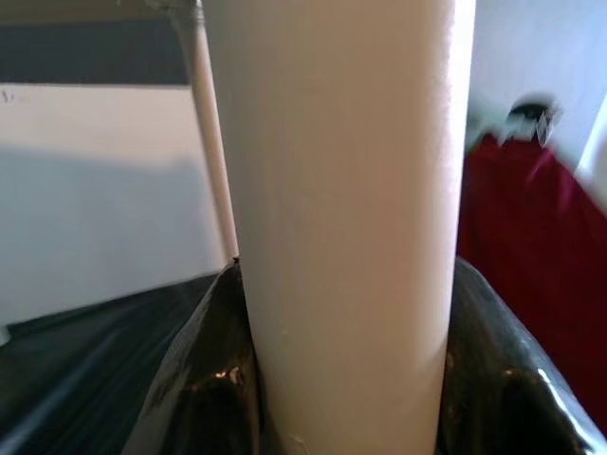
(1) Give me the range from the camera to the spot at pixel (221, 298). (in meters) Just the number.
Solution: 0.071
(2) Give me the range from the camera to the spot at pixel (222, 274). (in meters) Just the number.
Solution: 0.079
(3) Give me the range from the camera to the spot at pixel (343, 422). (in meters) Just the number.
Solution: 0.062
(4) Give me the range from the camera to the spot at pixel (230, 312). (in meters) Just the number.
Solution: 0.068
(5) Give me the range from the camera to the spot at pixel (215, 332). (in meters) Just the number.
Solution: 0.064
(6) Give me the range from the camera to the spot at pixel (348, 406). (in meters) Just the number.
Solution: 0.061
